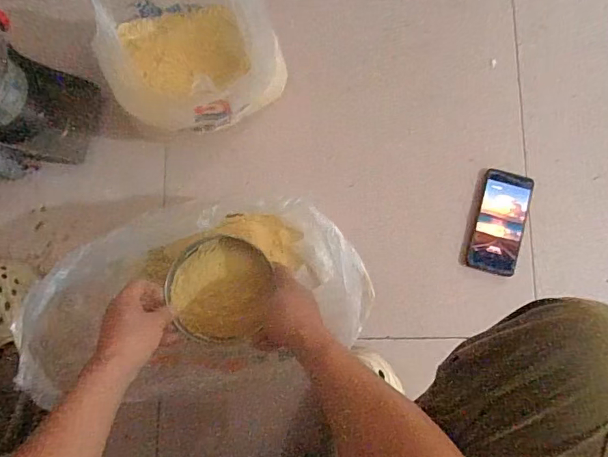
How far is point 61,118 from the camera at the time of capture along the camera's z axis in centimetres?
72.9

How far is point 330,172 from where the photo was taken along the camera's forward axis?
76.9 centimetres

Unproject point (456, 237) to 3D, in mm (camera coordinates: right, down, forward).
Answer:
(248, 14, 734)

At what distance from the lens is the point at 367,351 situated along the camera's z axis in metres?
0.700

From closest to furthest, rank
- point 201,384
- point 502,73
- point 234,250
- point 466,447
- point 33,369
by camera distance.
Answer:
1. point 466,447
2. point 33,369
3. point 201,384
4. point 234,250
5. point 502,73

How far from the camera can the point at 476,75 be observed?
0.769 metres

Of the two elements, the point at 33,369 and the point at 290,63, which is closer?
the point at 33,369

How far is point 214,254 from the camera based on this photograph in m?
0.615

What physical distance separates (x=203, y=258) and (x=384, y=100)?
40.3 cm

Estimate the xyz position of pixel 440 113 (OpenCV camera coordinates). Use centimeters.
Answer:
(23.1, -19.4, 76.1)

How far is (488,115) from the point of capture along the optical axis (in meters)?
0.763

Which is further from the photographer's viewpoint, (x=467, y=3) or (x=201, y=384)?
(x=467, y=3)

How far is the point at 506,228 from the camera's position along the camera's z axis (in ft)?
2.395

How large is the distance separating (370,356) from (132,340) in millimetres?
368

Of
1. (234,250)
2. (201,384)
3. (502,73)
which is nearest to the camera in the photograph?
(201,384)

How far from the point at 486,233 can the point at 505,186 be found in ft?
0.279

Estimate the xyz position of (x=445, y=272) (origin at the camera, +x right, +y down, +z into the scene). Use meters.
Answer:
(0.230, 0.072, 0.736)

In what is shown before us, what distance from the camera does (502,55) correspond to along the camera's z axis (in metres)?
0.771

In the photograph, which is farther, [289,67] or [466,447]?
[289,67]

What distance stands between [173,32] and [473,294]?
2.053 feet

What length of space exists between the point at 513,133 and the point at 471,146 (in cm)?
7.9

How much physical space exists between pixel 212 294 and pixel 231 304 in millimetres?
30

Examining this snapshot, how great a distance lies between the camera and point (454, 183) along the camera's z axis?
29.20 inches
